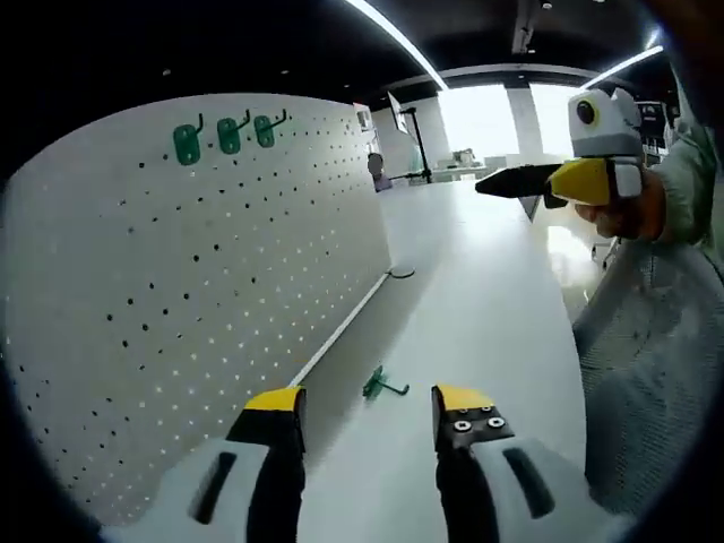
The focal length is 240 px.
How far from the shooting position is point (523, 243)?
503mm

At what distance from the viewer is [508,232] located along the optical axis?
0.587m

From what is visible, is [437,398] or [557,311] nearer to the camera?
[437,398]

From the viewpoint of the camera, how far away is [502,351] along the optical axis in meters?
0.257

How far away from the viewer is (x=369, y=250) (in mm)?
456

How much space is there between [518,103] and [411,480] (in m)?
6.254

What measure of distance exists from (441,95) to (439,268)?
18.503ft

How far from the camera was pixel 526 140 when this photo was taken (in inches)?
150.72

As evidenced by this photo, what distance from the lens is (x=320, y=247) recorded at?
33.2 centimetres

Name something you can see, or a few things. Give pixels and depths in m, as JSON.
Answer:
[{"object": "upright white pegboard", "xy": [170, 294], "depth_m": 0.156}]

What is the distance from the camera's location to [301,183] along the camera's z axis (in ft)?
0.957

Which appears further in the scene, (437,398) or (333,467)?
(333,467)

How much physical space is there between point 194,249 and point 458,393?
0.752ft

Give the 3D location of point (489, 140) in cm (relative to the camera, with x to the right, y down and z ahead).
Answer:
(269.9, -299.7, 416.4)

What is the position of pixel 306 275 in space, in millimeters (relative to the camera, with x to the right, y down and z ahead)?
(-80, -2, 309)

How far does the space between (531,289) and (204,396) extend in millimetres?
489

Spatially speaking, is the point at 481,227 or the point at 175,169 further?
the point at 481,227

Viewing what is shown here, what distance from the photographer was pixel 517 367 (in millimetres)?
227
